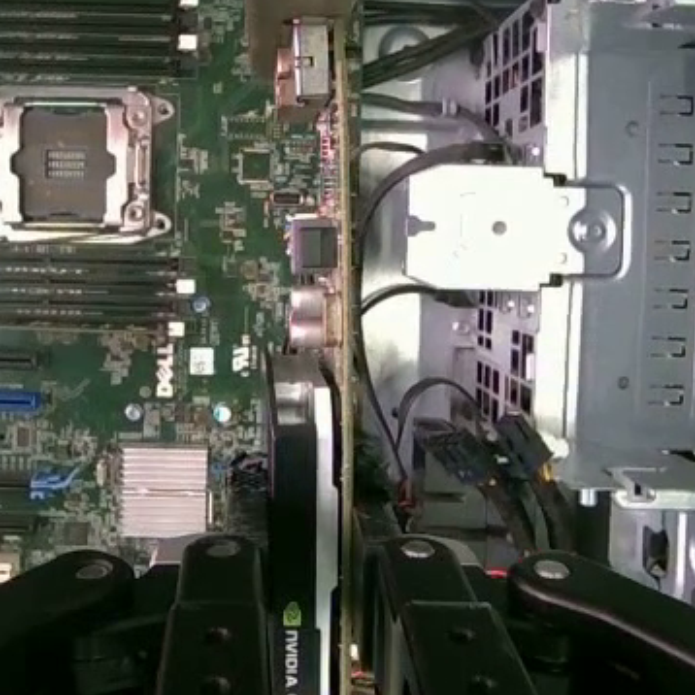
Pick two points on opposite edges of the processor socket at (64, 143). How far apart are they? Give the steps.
True size ≈ 7.5 cm
Endpoints: (63, 239), (66, 86)
Apparent size = sqrt((66 - 63)^2 + (239 - 86)^2) = 153 px
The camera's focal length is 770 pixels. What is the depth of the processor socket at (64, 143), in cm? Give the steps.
Depth = focal length * true size / apparent size = 770 * 7.5 / 153 = 37.7 cm
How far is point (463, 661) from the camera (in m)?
0.077
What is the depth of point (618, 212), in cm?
29.7
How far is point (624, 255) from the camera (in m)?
0.297
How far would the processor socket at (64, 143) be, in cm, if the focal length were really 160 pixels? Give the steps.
Depth = focal length * true size / apparent size = 160 * 7.5 / 153 = 7.8 cm
